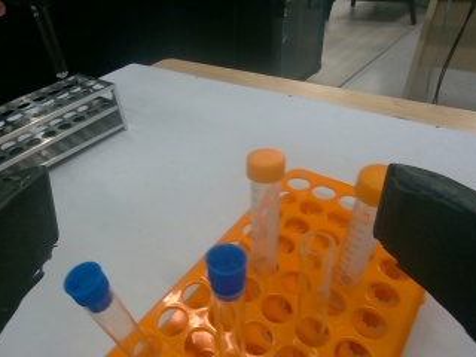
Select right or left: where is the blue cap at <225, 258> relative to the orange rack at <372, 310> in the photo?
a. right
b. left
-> b
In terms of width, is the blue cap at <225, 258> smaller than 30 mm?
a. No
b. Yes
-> b
